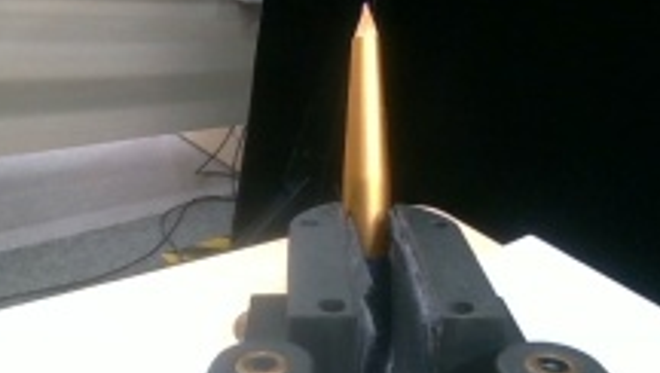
How far are the point at column 258, row 221 and the point at column 41, row 65 from each other in meters? No need to be exact. -> about 0.6 m
Find the depth of the point at column 444, row 96. In meters, please. No need to be exact. -> about 1.4 m
Under 4 m from the camera, the point at column 59, row 221? -> yes
Could you figure out which of the point at column 258, row 221 and the point at column 643, row 368 is farther away? -> the point at column 258, row 221
ok so the point at column 99, row 209 and the point at column 41, row 65, which one is further away from the camera in this shot -> the point at column 99, row 209
camera to the point at column 469, row 145 distance pls
In meters, please. No need to be exact. -> about 1.4 m
